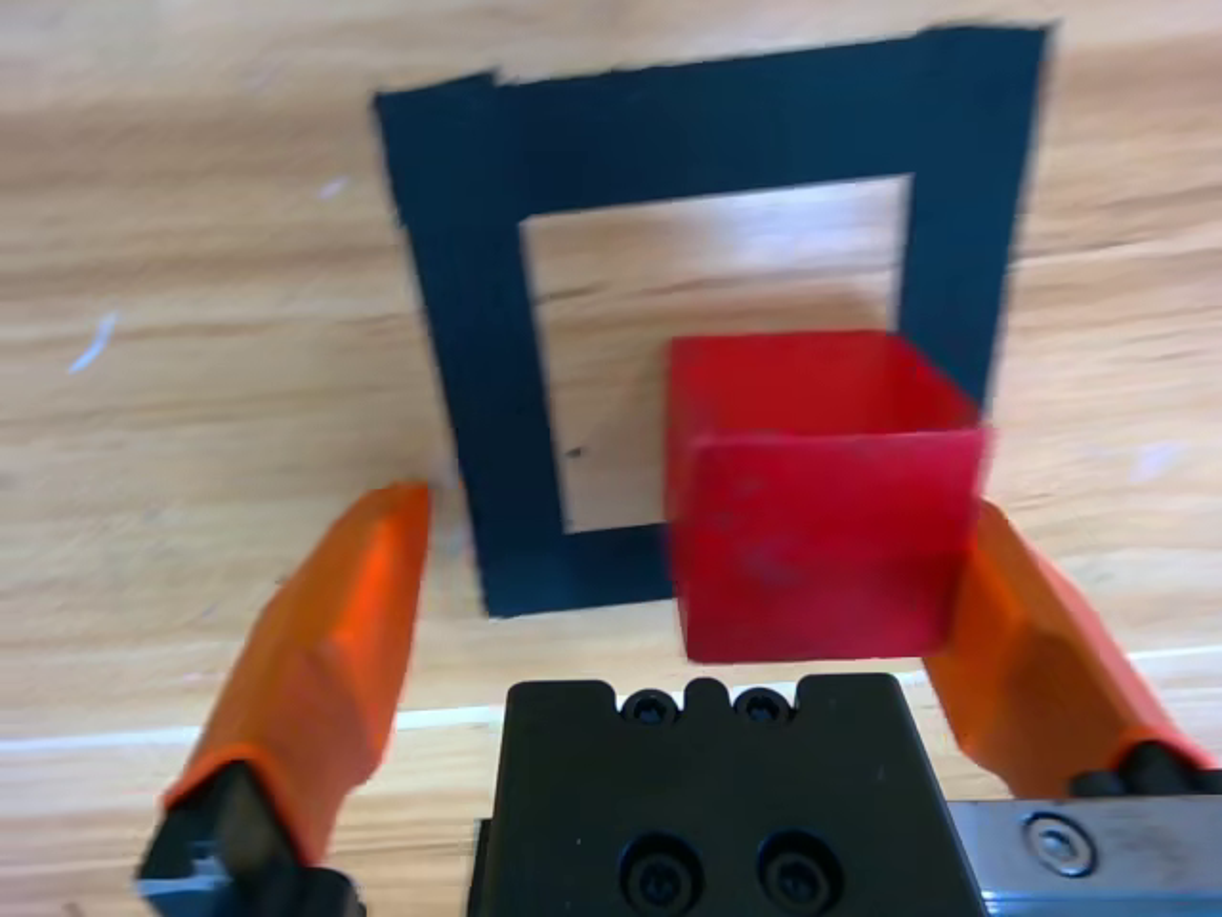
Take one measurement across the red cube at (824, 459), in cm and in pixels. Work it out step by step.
Physical size ~ 5.5 cm
Edges: (821, 332), (831, 659)
Size in the image = sqrt((831 - 821)**2 + (659 - 332)**2) = 327 px
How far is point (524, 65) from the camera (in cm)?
11.2
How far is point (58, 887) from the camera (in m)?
0.209
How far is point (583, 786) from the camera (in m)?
0.069
